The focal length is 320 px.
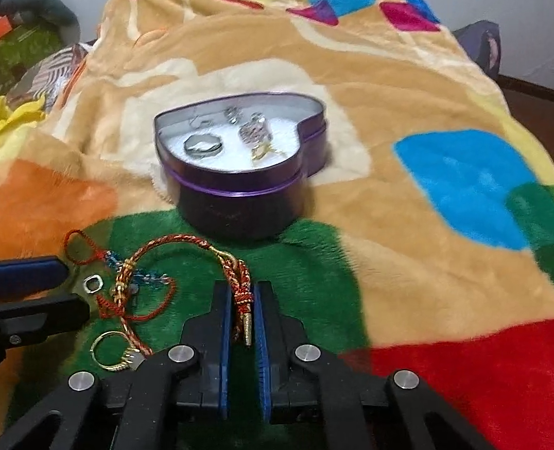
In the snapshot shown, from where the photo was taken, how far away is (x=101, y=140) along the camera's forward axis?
21.8 centimetres

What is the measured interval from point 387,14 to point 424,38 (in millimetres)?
99

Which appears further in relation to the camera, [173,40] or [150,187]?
[173,40]

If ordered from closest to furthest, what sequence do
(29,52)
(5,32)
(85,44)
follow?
1. (85,44)
2. (5,32)
3. (29,52)

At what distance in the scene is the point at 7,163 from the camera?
0.16 m

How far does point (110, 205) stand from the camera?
0.17 metres

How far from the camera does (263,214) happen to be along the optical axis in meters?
0.13

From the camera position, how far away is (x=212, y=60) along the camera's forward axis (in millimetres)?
266

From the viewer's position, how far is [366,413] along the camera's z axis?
6.7cm

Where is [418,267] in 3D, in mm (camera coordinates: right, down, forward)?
(57, 17, 118)

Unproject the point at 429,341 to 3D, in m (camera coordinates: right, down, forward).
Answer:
(0.057, 0.042, 0.102)

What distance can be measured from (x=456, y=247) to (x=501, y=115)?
0.16m

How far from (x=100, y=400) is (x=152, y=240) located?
99 millimetres

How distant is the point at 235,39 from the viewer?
27.6cm

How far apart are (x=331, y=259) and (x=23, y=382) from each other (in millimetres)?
146

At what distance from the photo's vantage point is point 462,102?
8.22 inches

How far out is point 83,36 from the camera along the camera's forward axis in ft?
4.22

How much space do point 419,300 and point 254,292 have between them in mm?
63

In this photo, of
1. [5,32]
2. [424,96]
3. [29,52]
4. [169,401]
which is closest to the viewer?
[169,401]

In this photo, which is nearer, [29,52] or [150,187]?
[150,187]

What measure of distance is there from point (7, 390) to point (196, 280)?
0.345 ft

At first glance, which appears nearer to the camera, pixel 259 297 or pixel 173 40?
pixel 259 297

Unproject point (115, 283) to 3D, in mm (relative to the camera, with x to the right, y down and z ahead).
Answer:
(-73, 28, 131)
